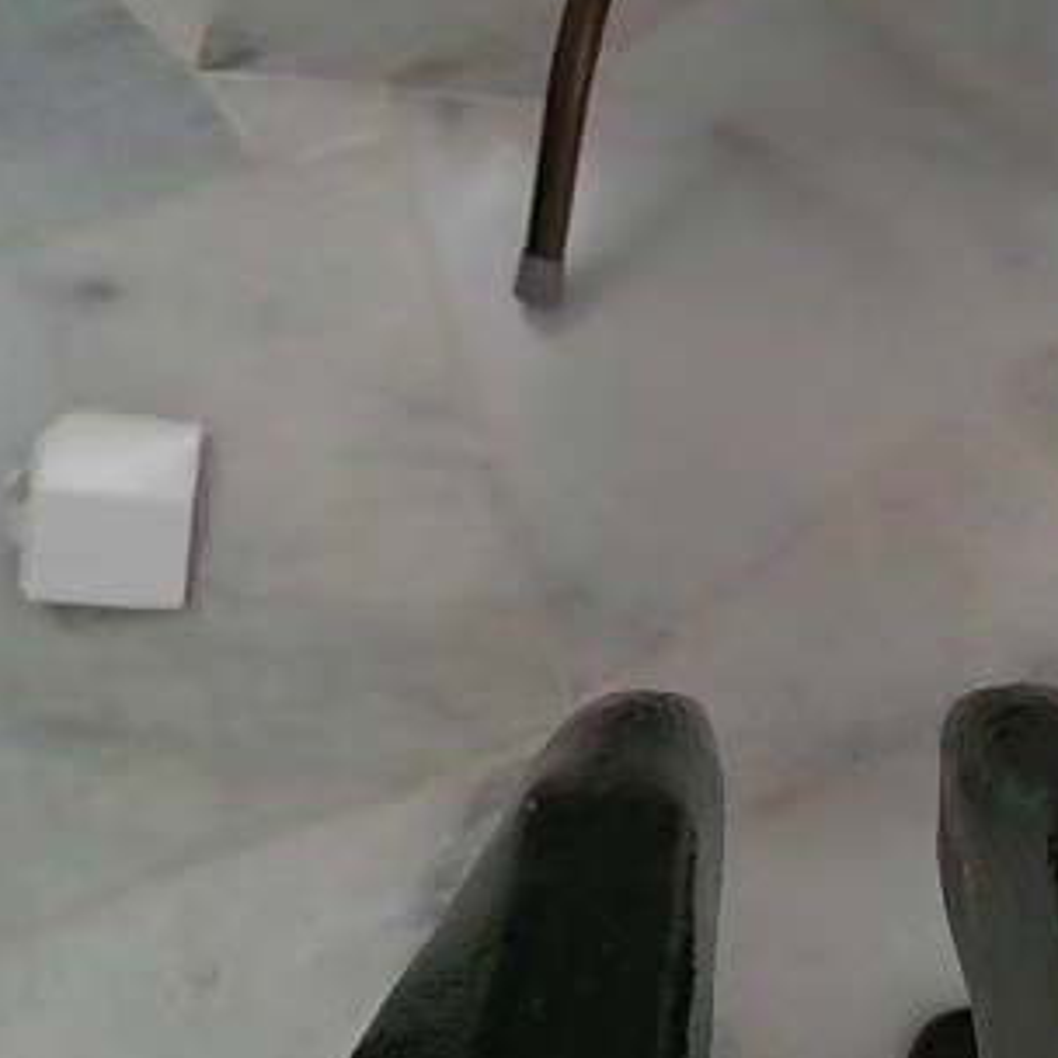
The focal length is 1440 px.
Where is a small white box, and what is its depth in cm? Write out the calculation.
Position in the image: (109, 509)
Opposite edges: (99, 608), (114, 414)
Span in pixels = √((114 − 99)² + (608 − 414)²) = 195 px
Real span ≈ 10.7 cm
Distance = focal length × real span ÷ span in pixels = 1440 × 10.7 ÷ 195 = 79.0 cm
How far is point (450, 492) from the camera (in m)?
0.748
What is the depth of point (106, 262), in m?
0.807
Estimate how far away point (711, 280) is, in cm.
77.1
